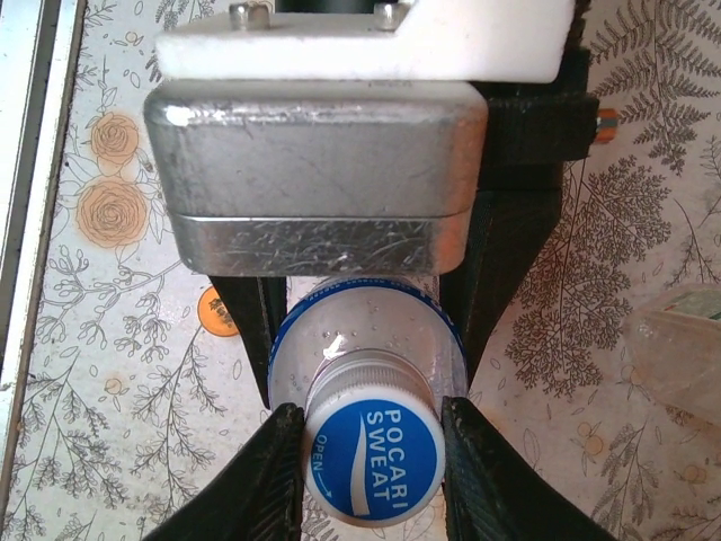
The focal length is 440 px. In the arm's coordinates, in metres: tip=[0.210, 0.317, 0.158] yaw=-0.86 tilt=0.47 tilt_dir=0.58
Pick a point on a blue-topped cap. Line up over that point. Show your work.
Blue-topped cap: pixel (374, 433)
Where the gripper would land: (371, 421)
Offset right in the picture ~ 0.000 m
Offset up in the picture ~ 0.000 m
Picture right, in the arm's axes = (cos(yaw), sin(yaw)) = (cos(-0.86), sin(-0.86)) = (0.652, -0.758)
Picture up, in the arm's axes = (-sin(yaw), cos(yaw)) = (0.758, 0.652)
Move = offset right * picture right + offset up * picture up = 0.000 * (0.652, -0.758) + 0.000 * (0.758, 0.652) = (0.000, 0.000) m
Goal = tip + move = (0.210, 0.317) + (0.000, 0.000) = (0.210, 0.317) m
Distance to move = sqrt(0.000**2 + 0.000**2) = 0.000 m
Lined up already (within 0.02 m)? 0.000 < 0.02, so yes
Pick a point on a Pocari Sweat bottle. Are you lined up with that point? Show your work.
Pocari Sweat bottle: pixel (366, 355)
Where the gripper would land: (371, 421)
Offset right in the picture ~ 0.000 m
Offset up in the picture ~ 0.013 m
Picture right, in the arm's axes = (cos(yaw), sin(yaw)) = (cos(-0.86), sin(-0.86)) = (0.652, -0.758)
Picture up, in the arm's axes = (-sin(yaw), cos(yaw)) = (0.758, 0.652)
Move = offset right * picture right + offset up * picture up = 0.000 * (0.652, -0.758) + 0.013 * (0.758, 0.652) = (0.010, 0.008) m
Goal = tip + move = (0.210, 0.317) + (0.010, 0.008) = (0.220, 0.325) m
Distance to move = sqrt(0.010**2 + 0.008**2) = 0.013 m
Lined up (within 0.02 m)? 0.013 < 0.02, so yes
